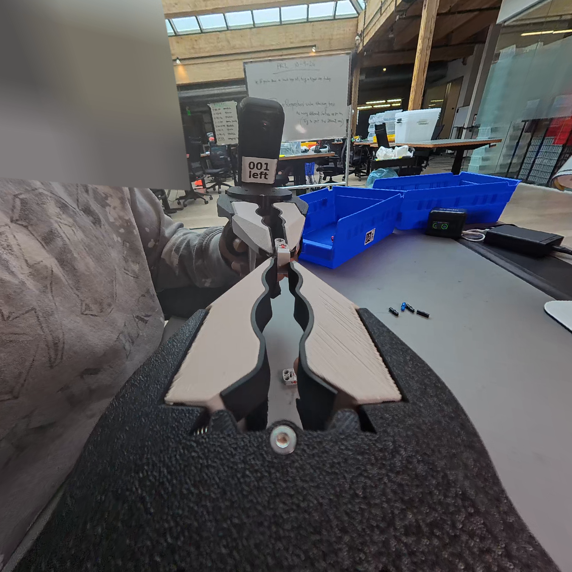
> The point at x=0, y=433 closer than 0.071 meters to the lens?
no
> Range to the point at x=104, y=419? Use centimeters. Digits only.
6.0
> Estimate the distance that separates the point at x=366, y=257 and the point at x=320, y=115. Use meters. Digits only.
2.251
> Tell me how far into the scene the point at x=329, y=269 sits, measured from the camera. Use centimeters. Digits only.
47.7
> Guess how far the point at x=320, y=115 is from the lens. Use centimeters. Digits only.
218.9
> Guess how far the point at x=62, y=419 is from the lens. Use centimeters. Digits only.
20.3
